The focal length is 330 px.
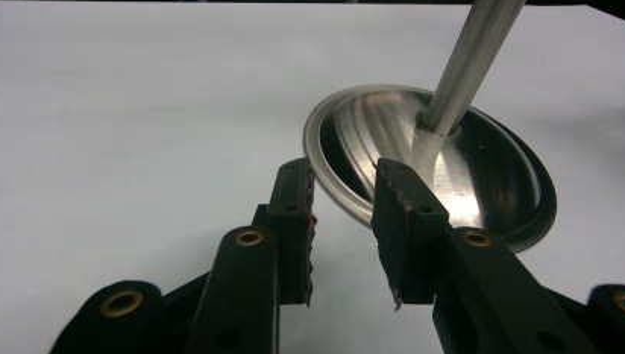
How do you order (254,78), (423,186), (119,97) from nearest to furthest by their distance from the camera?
(423,186) → (119,97) → (254,78)

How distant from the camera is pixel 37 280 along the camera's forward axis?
11.7 cm

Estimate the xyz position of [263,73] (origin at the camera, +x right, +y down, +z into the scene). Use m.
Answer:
(-0.036, -0.076, 0.241)

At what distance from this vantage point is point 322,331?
0.117 m

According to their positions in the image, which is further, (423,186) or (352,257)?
(352,257)

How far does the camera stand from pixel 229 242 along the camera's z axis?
67 mm

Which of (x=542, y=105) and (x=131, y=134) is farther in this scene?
(x=542, y=105)

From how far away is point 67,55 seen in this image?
0.224 m

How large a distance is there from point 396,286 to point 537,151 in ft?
0.621

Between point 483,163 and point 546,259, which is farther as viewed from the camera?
point 483,163

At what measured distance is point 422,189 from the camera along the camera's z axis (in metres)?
0.087

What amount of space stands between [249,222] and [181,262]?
1.28 inches

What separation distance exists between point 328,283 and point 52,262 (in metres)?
0.104

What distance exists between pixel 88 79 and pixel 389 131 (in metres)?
0.192

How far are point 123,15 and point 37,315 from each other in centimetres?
26.1

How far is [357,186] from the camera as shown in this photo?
0.541ft

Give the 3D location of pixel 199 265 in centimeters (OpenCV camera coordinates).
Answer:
(-4.4, 3.5, 12.9)

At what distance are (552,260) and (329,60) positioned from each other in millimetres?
205

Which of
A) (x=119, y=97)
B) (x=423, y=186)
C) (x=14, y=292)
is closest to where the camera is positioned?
(x=423, y=186)

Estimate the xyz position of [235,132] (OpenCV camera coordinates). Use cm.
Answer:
(-4.4, -2.5, 18.9)

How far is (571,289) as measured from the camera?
142mm

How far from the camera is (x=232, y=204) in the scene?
0.501 feet

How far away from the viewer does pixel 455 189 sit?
17.2cm
